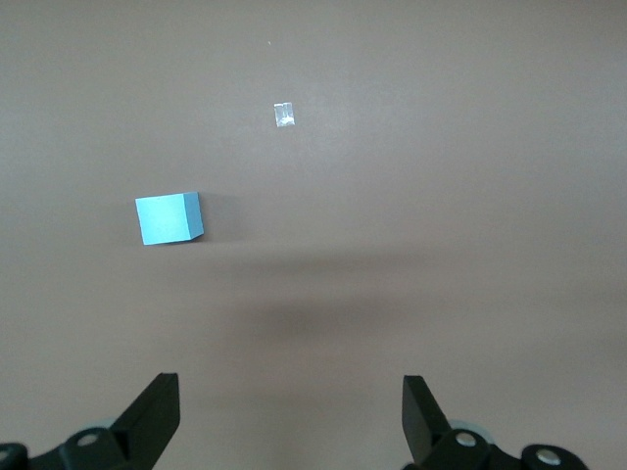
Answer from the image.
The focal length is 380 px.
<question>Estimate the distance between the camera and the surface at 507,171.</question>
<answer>51.9 cm.</answer>
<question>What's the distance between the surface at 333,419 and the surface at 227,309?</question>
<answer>23.9 cm.</answer>
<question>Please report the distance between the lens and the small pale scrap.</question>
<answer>50.7 cm.</answer>
